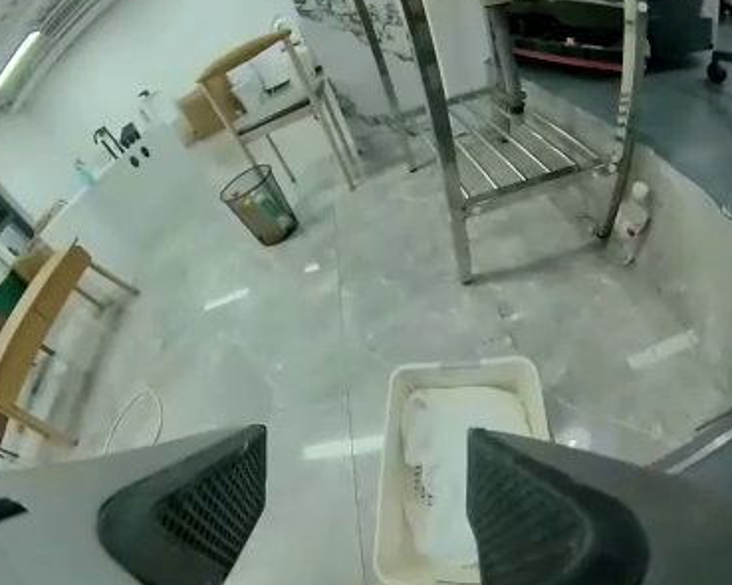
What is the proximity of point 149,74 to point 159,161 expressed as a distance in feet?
9.243

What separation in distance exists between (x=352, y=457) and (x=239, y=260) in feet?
3.191

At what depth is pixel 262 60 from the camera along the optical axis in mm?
3655

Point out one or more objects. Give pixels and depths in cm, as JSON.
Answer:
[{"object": "basket", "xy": [383, 472], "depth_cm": 43.7}]

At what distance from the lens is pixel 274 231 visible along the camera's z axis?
1194 millimetres

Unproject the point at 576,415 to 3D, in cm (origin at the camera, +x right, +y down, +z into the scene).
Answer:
(41.8, 24.5, 50.5)

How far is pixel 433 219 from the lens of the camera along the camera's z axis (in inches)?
38.78

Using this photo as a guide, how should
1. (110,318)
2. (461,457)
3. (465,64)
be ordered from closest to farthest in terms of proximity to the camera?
(461,457) < (465,64) < (110,318)

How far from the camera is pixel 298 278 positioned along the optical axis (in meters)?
1.035

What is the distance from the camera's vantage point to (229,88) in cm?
365.0

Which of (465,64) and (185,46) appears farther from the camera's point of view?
(185,46)

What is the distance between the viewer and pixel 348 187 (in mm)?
1317

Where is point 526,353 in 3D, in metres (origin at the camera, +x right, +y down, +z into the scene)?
(0.358, 0.138, 0.618)

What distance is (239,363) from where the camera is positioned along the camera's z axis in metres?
0.881

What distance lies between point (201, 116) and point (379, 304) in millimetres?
4503

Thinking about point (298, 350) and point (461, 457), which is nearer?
point (461, 457)

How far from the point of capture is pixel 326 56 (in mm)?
1079

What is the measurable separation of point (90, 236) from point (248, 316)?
183.4 centimetres
